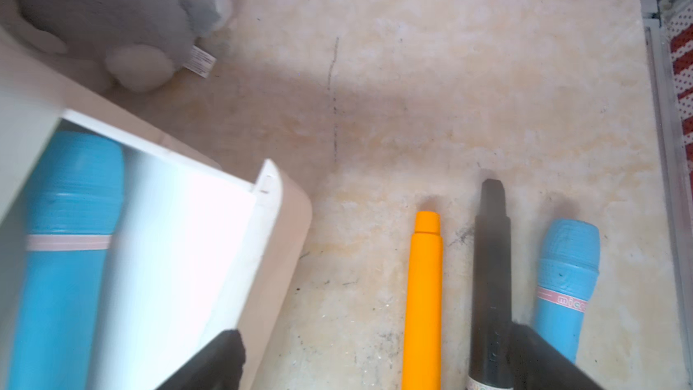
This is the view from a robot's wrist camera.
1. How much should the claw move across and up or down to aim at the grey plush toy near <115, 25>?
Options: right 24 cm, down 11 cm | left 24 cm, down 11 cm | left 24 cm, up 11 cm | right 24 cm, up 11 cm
left 24 cm, up 11 cm
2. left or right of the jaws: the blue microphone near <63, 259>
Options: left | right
left
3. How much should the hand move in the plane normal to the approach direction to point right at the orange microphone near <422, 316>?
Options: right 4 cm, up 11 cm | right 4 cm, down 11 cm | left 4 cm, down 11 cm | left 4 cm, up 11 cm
right 4 cm, down 11 cm
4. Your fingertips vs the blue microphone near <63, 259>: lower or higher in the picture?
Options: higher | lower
lower
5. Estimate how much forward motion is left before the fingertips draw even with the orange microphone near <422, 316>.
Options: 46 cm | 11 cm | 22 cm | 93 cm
11 cm
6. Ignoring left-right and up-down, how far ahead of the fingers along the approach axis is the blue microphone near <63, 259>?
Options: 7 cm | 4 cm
7 cm
